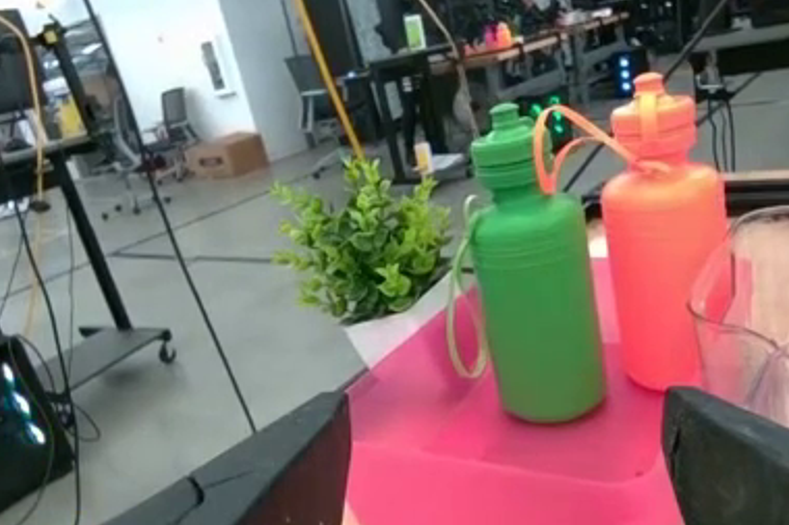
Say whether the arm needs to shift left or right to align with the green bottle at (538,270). right
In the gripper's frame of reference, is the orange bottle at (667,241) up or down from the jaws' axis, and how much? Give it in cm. Move the gripper 5 cm down.
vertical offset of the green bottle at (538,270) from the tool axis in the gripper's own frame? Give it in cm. Move 7 cm down.
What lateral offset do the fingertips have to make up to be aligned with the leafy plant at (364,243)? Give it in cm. That's 6 cm to the left.
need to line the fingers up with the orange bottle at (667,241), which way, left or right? For the orange bottle at (667,241), it's right.
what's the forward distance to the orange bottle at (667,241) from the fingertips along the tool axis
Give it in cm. Estimated 28 cm.
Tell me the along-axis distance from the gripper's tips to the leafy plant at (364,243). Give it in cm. 33 cm forward.
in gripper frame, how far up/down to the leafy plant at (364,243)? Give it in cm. It's 7 cm down in the gripper's frame.
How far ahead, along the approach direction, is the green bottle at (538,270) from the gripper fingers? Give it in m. That'd be 0.27 m.
